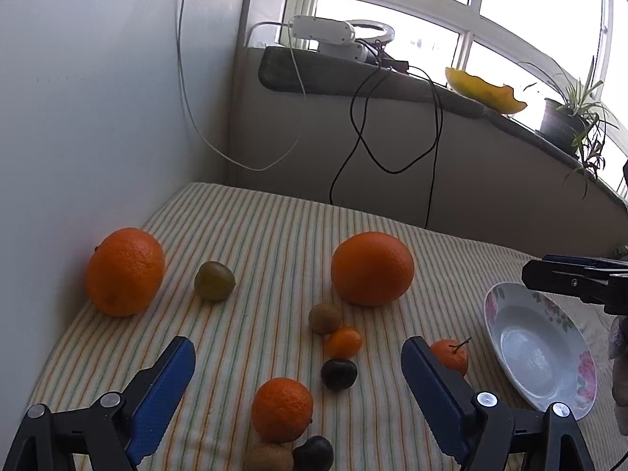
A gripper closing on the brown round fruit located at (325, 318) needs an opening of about 25 mm.
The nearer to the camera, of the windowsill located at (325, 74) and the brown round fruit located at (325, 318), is the brown round fruit.
